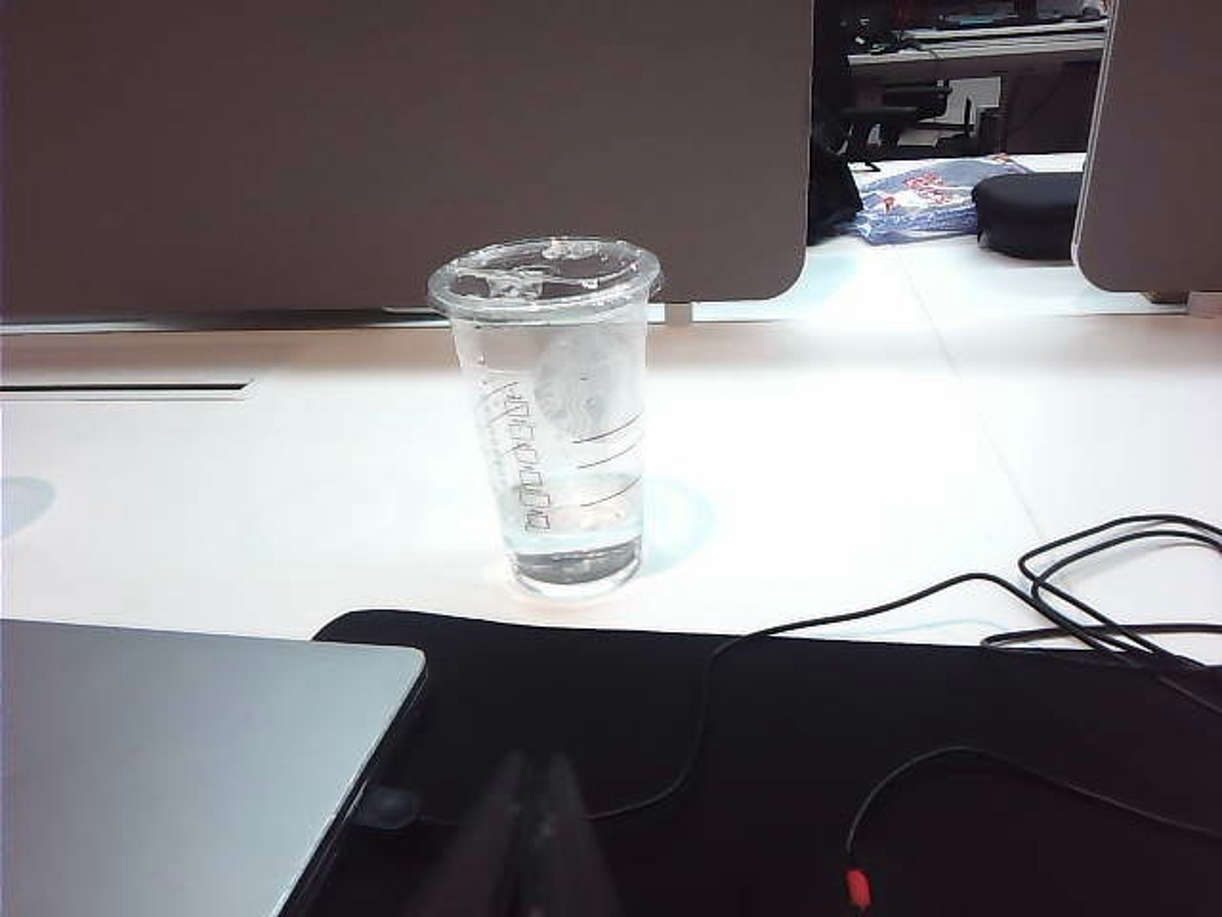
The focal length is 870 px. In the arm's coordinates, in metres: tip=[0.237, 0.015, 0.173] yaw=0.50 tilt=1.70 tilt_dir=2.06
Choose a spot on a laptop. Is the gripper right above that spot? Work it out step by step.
Laptop: pixel (174, 767)
Spot straight below the gripper: below the picture
Error right in the picture ≈ -0.150 m
Error up in the picture ≈ 0.148 m
Picture right, in the arm's axes = (cos(yaw), sin(yaw)) = (cos(0.50), sin(0.50)) = (0.878, 0.479)
Picture up, in the arm's axes = (-sin(yaw), cos(yaw)) = (-0.479, 0.878)
Move = error right × picture right + error up × picture up = -0.150 × (0.878, 0.479) + 0.148 × (-0.479, 0.878) = (-0.203, 0.058) m
New position = tip + move = (0.237, 0.015) + (-0.203, 0.058) = (0.034, 0.073) m
Distance to move = √((-0.203)² + 0.058²) = 0.211 m
Lined up (within 0.02 m)? 0.211 ≥ 0.02, so no
